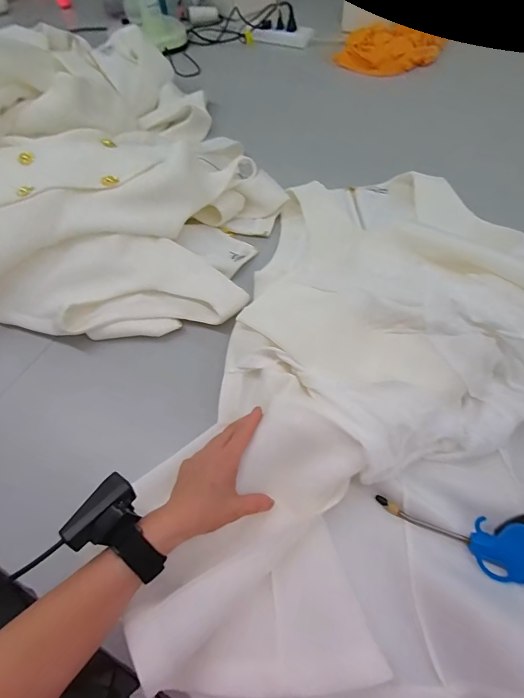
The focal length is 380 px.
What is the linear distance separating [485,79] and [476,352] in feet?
4.016

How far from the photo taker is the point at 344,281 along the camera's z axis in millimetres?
564

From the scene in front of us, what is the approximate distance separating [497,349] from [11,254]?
28.71 inches

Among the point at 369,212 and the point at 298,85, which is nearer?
the point at 369,212

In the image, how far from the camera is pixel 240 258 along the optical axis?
687 mm

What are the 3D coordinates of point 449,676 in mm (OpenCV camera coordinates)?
(183, 320, 371)

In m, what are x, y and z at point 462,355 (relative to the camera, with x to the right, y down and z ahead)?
(0.263, 0.008, 0.499)

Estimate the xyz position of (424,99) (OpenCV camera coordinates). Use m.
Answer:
(0.562, -0.860, 1.315)

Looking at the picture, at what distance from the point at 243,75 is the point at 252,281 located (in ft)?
3.546

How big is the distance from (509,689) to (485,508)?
15.9cm

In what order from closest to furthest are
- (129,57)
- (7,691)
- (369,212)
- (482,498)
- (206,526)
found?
1. (7,691)
2. (206,526)
3. (482,498)
4. (369,212)
5. (129,57)

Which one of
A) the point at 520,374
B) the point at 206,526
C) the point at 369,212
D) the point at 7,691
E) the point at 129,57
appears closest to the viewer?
the point at 7,691

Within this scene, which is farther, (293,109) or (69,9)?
(69,9)

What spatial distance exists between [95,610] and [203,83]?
1525 millimetres

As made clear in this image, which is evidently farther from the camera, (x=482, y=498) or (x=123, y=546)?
(x=482, y=498)

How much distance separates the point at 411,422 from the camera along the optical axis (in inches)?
17.84

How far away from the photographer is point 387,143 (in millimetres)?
1417

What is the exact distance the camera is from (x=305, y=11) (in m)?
1.709

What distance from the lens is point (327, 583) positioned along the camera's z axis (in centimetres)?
41.0

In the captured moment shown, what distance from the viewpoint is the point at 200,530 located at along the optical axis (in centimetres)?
37.8

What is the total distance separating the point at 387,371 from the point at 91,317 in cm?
45.0

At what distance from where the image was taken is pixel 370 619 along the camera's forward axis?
39.7 cm

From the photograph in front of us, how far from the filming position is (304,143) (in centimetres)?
144.9
